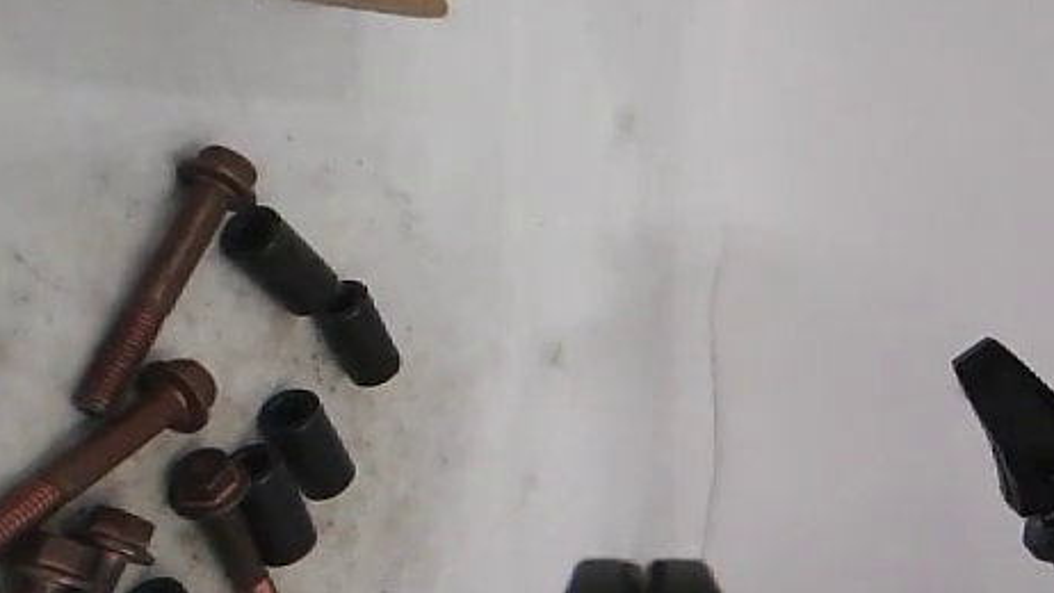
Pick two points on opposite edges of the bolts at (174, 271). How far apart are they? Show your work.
Physical size ≈ 7.0 cm
Endpoints: (112, 408), (229, 151)
Size in pixels = √((229 − 112)² + (408 − 151)²) = 282 px
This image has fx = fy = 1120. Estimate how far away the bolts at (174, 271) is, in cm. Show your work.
Distance from the camera = focal length × physical size ÷ size in pixels = 1120 × 7.0 ÷ 282 = 27.8 cm
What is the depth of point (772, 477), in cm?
81.2
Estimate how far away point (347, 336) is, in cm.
34.9
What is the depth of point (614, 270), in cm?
62.0
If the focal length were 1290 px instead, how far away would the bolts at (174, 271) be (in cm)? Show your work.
Distance from the camera = focal length × physical size ÷ size in pixels = 1290 × 7.0 ÷ 282 = 32.0 cm
